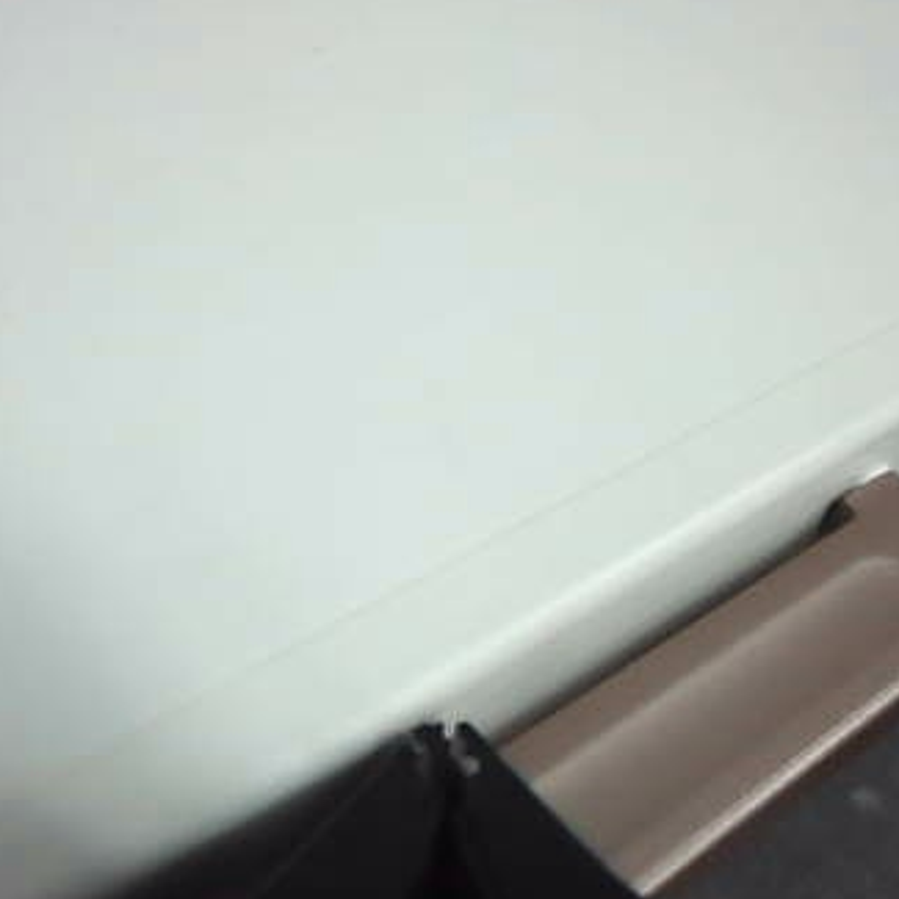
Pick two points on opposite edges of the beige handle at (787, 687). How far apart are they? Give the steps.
True size ≈ 2.4 cm
Edges: (725, 604), (837, 752)
Size in the image = √((837 − 725)² + (752 − 604)²) = 186 px
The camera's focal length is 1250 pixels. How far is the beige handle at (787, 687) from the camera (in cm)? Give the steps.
Depth = focal length × true size ÷ size in the image = 1250 × 2.4 ÷ 186 = 16.1 cm
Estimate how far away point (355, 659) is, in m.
0.140
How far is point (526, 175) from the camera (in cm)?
21.3
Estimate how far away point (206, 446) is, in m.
0.161
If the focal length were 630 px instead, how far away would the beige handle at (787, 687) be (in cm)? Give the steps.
Depth = focal length × true size ÷ size in the image = 630 × 2.4 ÷ 186 = 8.1 cm
